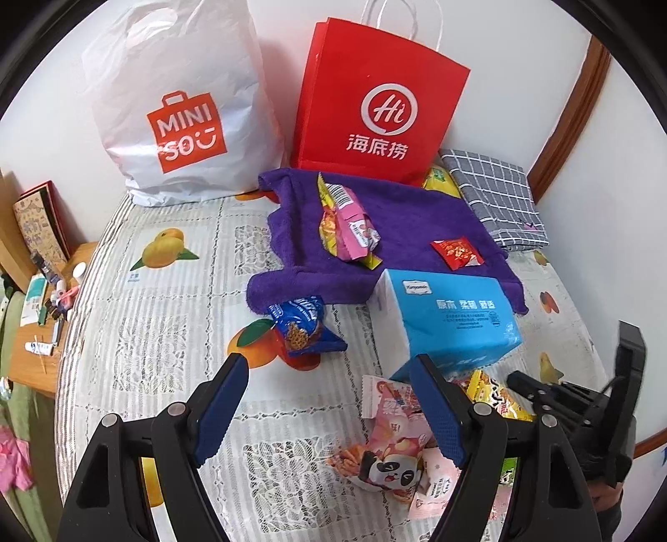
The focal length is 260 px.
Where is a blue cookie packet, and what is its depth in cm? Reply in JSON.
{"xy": [299, 319], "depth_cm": 22.2}
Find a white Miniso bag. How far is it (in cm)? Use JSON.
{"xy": [184, 114], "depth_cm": 20.8}
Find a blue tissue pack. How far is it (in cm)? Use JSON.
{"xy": [459, 320], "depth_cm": 20.3}
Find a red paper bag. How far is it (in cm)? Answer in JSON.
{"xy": [378, 100], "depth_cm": 27.5}
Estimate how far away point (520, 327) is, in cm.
30.2
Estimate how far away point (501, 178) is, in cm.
47.4
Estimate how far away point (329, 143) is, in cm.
32.7
